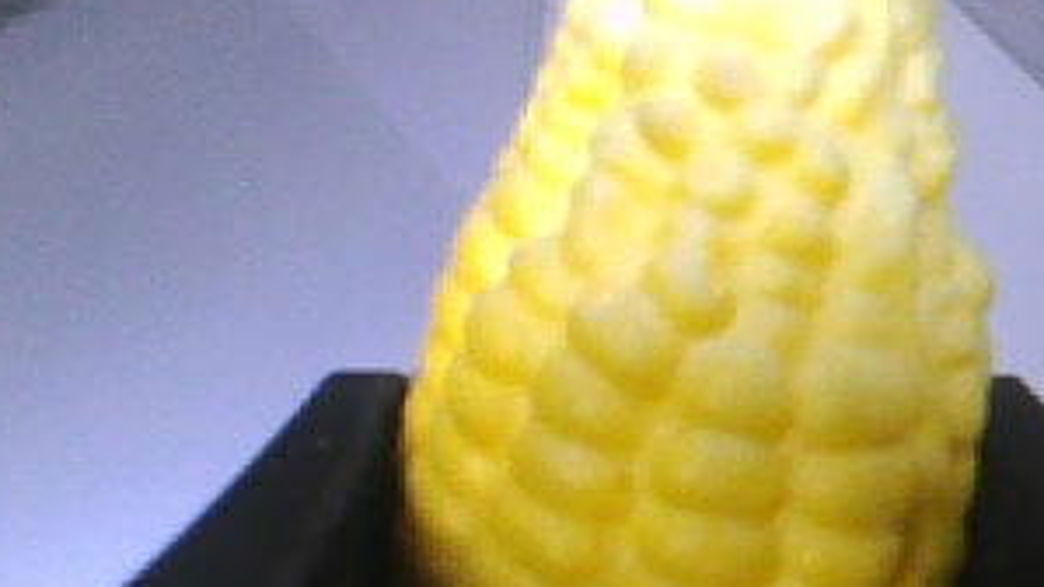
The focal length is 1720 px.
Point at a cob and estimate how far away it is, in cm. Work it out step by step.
Position in the image: (693, 424)
Edge pixels: (435, 318), (985, 358)
Size in pixels = √((985 − 435)² + (358 − 318)²) = 551 px
Physical size ≈ 3.4 cm
Depth = focal length × physical size / size in pixels = 1720 × 3.4 / 551 = 10.6 cm
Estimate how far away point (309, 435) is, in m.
0.103
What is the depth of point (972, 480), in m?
0.104
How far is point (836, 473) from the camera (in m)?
0.098
